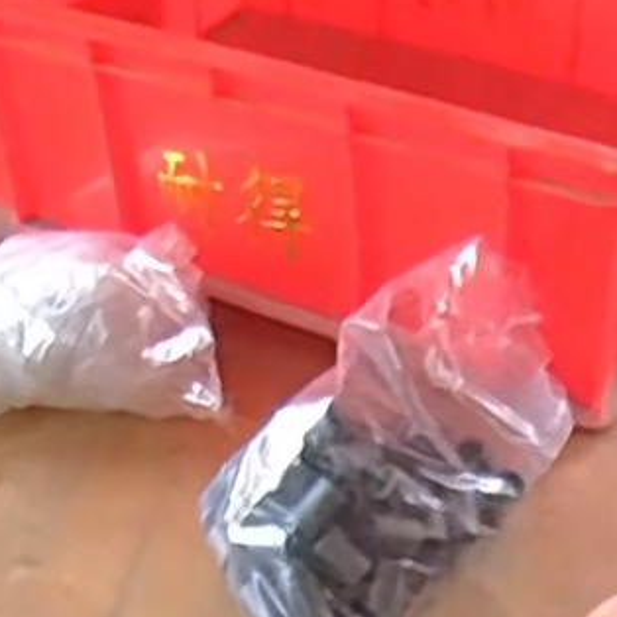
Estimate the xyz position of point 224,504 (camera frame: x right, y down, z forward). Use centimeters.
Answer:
(-3.2, 7.4, 49.0)

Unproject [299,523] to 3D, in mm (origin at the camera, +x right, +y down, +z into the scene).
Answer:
(-3, 76, 453)

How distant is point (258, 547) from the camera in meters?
0.46

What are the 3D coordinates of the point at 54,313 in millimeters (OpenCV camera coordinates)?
(-109, 2, 548)

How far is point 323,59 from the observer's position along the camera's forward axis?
83.0cm

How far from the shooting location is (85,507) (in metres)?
0.56

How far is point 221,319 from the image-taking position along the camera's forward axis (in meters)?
0.62

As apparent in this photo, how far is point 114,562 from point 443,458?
15.0 centimetres

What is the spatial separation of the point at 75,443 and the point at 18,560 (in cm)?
6.8

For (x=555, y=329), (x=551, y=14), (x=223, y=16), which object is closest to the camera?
(x=555, y=329)

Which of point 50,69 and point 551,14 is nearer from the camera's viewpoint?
point 50,69

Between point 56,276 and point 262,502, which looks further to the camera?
point 56,276

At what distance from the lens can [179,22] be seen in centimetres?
79.5

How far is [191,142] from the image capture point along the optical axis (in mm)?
575

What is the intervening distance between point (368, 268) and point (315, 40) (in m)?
0.31

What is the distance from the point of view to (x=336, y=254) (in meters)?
0.57

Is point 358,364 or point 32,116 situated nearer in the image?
point 358,364

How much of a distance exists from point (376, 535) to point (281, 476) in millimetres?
40

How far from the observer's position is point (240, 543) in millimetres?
467

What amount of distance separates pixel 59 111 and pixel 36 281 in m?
0.11

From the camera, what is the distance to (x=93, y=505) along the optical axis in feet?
1.82

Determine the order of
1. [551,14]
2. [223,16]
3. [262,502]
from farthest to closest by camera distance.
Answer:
[223,16] > [551,14] > [262,502]
